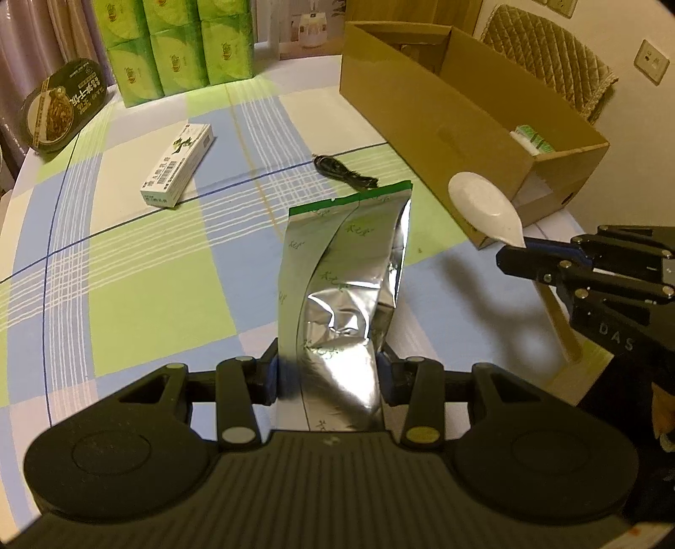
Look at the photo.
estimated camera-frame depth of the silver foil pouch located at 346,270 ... 125 millimeters
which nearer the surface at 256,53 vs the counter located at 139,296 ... the counter located at 139,296
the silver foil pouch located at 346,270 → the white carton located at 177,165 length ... 286 millimeters
